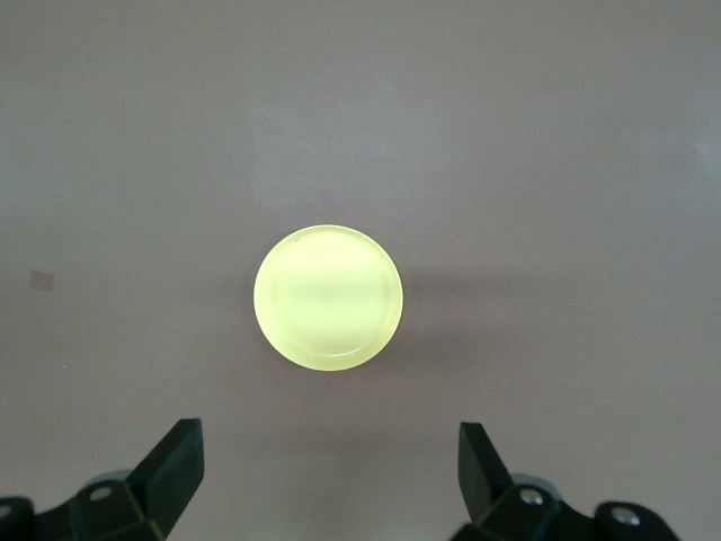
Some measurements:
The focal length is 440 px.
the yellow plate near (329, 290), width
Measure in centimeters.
It measures about 19 cm.

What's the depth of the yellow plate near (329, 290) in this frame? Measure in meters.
0.56 m or so.

